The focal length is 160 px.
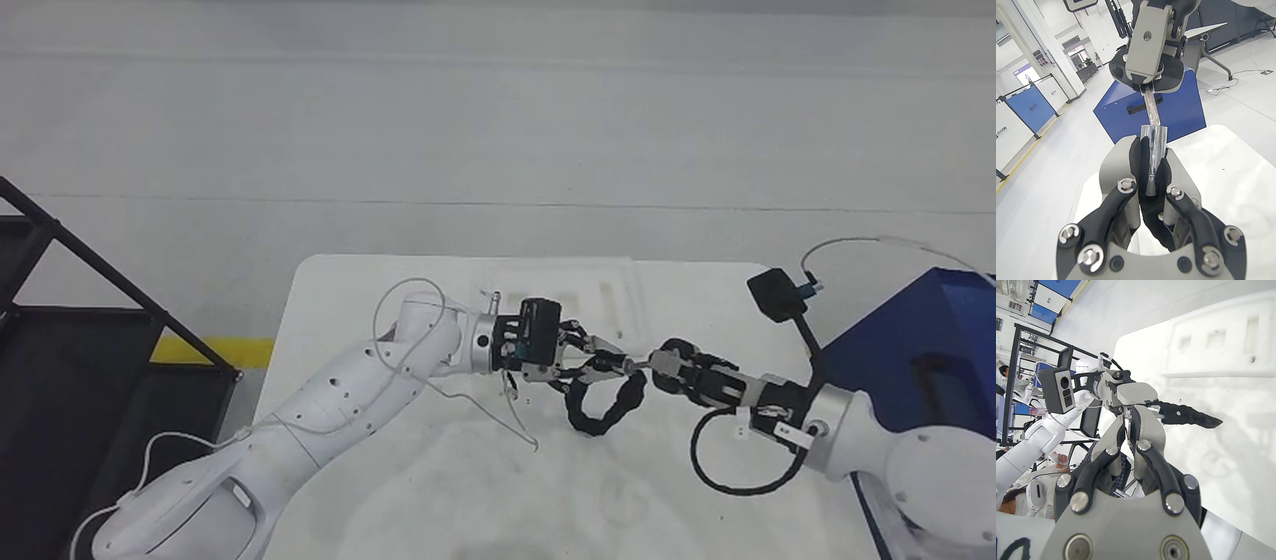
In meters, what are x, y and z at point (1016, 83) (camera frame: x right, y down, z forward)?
(-4.051, -1.923, 5.753)

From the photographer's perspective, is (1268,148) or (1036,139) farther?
(1036,139)

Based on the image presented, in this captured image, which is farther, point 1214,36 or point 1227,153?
point 1214,36

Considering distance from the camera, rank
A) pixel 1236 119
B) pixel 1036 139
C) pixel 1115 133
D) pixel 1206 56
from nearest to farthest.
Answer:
pixel 1115 133 < pixel 1236 119 < pixel 1206 56 < pixel 1036 139

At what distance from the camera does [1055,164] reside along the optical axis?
2.48m

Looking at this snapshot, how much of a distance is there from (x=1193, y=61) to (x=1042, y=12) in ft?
19.78

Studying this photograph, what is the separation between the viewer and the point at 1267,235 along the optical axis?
0.825ft

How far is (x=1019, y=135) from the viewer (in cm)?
368.1

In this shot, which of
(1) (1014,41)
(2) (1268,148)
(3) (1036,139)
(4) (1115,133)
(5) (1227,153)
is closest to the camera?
(5) (1227,153)

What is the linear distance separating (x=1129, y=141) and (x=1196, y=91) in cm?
54.6

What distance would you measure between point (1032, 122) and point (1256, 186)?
479.7 centimetres

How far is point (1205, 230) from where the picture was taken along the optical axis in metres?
0.06

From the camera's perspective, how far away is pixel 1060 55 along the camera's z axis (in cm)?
562.0

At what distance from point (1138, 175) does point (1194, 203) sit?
0.143 feet

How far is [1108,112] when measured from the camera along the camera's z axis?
25.61 inches

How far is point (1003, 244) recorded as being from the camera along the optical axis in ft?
5.01

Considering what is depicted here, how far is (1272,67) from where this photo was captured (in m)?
2.04

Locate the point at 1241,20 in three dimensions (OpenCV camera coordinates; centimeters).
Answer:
(222.4, -256.1, 321.5)

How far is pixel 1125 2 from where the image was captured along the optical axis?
510.9 cm

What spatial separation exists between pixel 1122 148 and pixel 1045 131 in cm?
495.5

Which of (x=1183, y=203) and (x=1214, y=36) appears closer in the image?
(x=1183, y=203)

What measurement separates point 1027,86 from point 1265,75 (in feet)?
17.68

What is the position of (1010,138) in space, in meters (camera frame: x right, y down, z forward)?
(-2.587, -0.027, 3.448)
